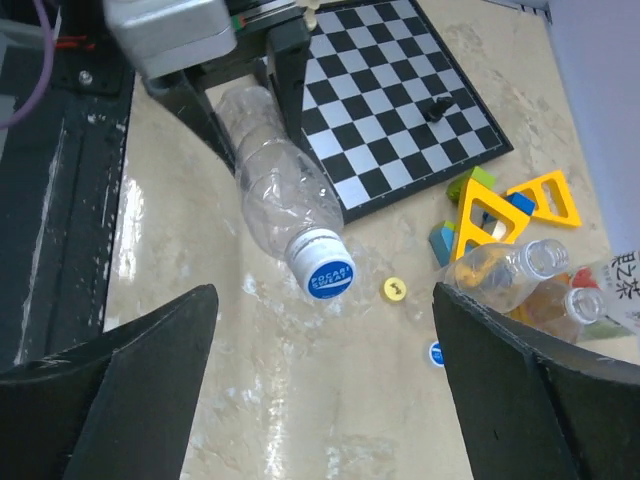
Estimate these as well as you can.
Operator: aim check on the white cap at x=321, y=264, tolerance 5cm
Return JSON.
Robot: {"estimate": true}
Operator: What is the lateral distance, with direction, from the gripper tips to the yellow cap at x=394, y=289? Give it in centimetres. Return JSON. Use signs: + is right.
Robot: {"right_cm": 8.1}
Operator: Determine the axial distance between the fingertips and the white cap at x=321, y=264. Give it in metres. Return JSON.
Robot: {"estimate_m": 0.032}
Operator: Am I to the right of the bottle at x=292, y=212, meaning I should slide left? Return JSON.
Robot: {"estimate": true}
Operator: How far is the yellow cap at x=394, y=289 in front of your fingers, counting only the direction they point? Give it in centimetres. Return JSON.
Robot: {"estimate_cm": 18.0}
